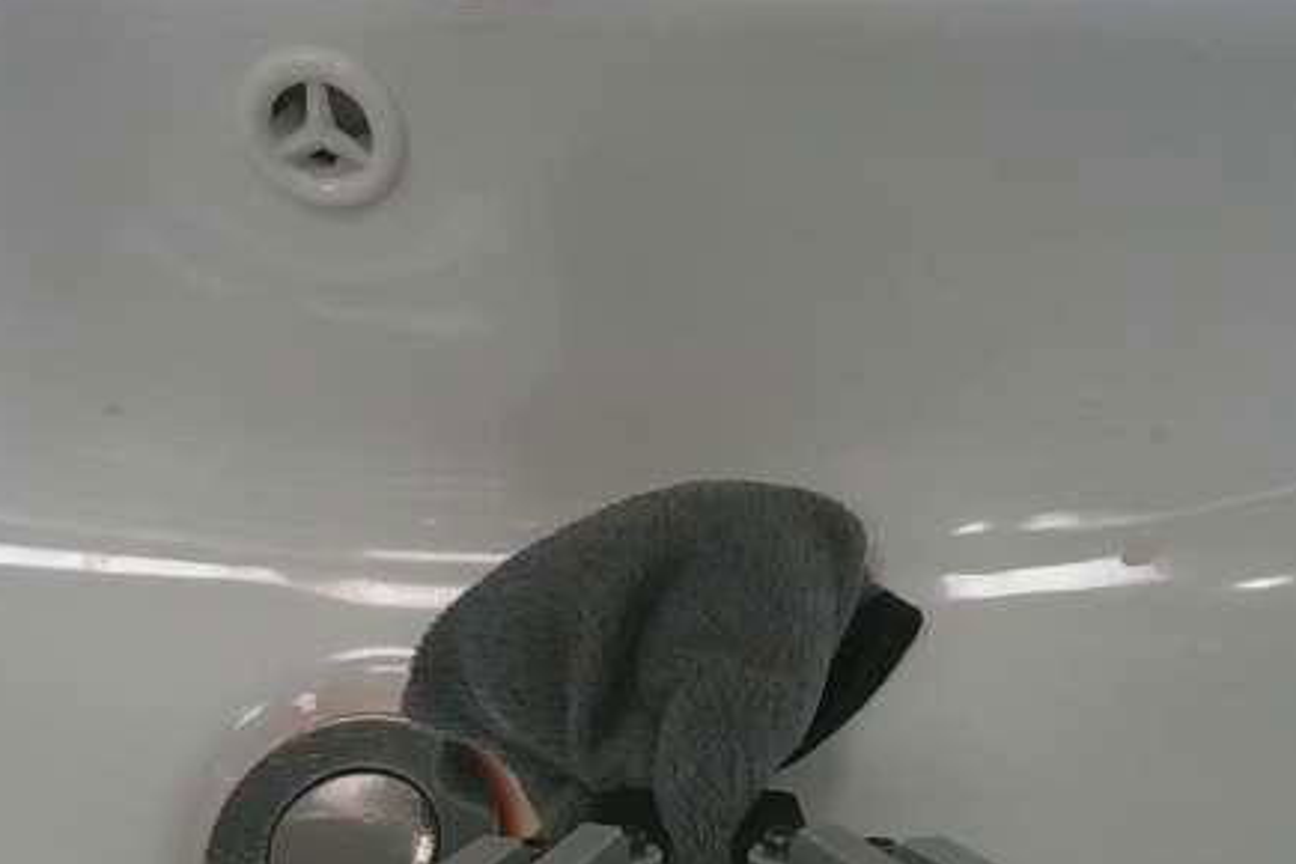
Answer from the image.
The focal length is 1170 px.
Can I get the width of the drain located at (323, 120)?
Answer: Probably around 2.8 cm.
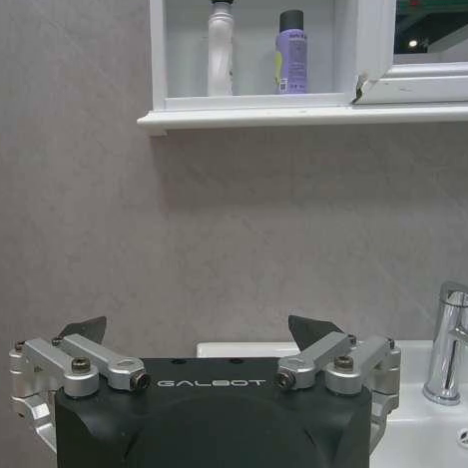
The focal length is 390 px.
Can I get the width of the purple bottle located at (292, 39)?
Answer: Probably around 4.2 cm.
